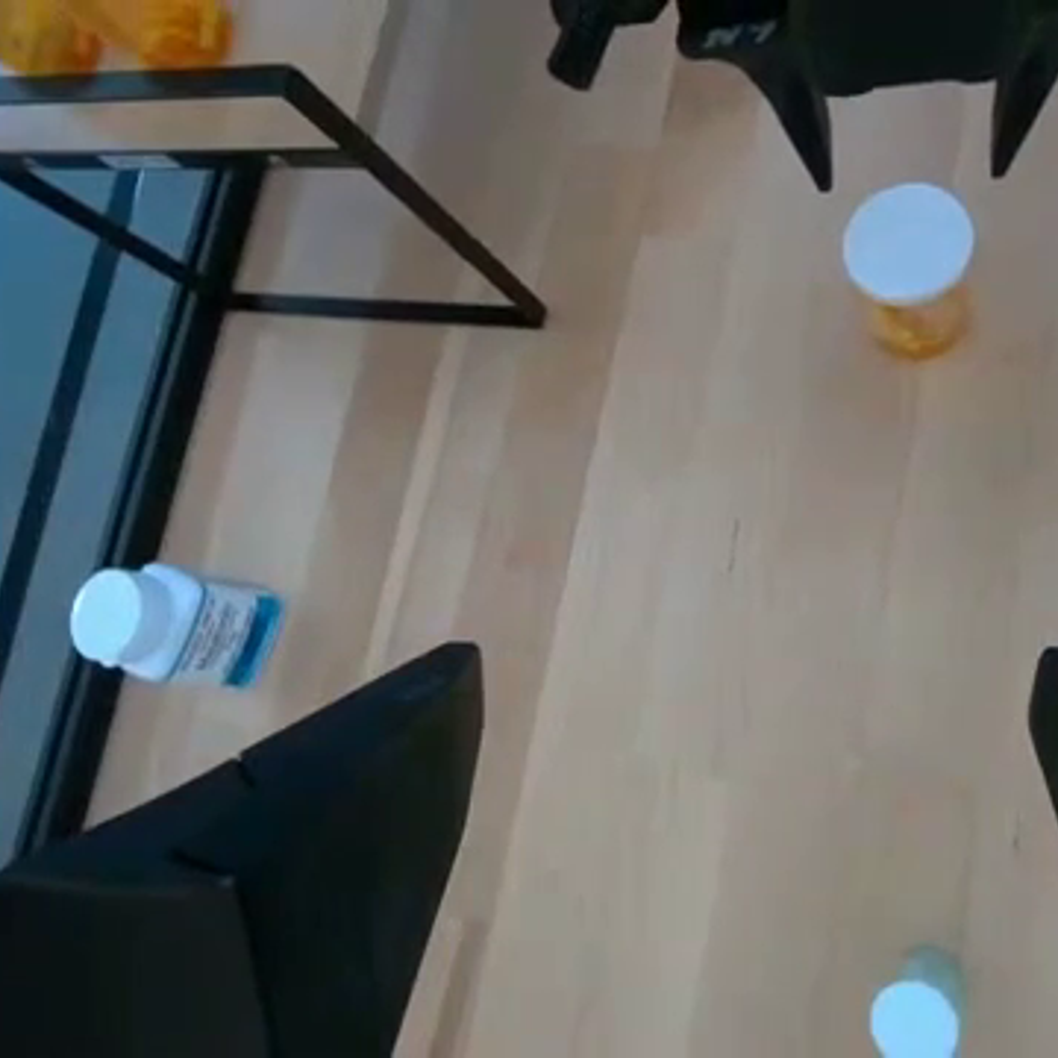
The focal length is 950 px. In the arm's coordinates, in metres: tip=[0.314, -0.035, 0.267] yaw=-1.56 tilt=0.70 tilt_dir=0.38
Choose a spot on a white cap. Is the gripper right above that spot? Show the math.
White cap: pixel (912, 224)
Going straight down, the gripper lands at: (909, 786)
Error right in the picture: about 0.020 m
Error up in the picture: about 0.193 m
Picture right, in the arm's axes = (cos(yaw), sin(yaw)) = (cos(-1.56), sin(-1.56)) = (0.011, -1.000)
Picture up, in the arm's axes = (-sin(yaw), cos(yaw)) = (1.000, 0.011)
Move = error right * picture right + error up * picture up = 0.020 * (0.011, -1.000) + 0.193 * (1.000, 0.011) = (0.193, -0.018) m
Goal = tip + move = (0.314, -0.035) + (0.193, -0.018) = (0.507, -0.053) m
Distance to move = sqrt(0.193^2 + (-0.018)^2) = 0.194 m
Lined up (within 0.02 m)? 0.194 >= 0.02, so no
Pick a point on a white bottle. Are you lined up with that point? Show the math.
White bottle: pixel (174, 627)
Going straight down, the gripper lands at: (909, 786)
Error right in the picture: about -0.305 m
Error up in the picture: about 0.069 m
Picture right, in the arm's axes = (cos(yaw), sin(yaw)) = (cos(-1.56), sin(-1.56)) = (0.011, -1.000)
Picture up, in the arm's axes = (-sin(yaw), cos(yaw)) = (1.000, 0.011)
Move = error right * picture right + error up * picture up = -0.305 * (0.011, -1.000) + 0.069 * (1.000, 0.011) = (0.066, 0.306) m
Goal = tip + move = (0.314, -0.035) + (0.066, 0.306) = (0.380, 0.271) m
Distance to move = sqrt(0.066^2 + 0.306^2) = 0.313 m
Lined up (within 0.02 m)? 0.313 >= 0.02, so no
